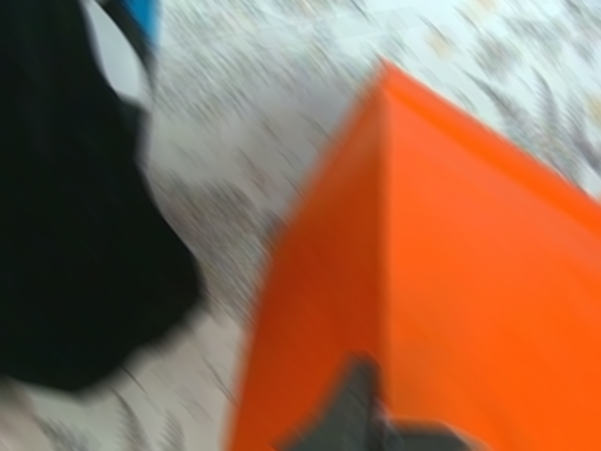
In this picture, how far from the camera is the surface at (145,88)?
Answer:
about 0.36 m
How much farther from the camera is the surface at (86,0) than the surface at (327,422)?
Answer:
about 0.26 m
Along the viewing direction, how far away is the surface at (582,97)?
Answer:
about 0.43 m
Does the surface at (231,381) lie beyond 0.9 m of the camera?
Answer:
no
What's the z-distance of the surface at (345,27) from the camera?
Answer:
about 0.40 m
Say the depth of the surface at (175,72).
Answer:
about 0.38 m
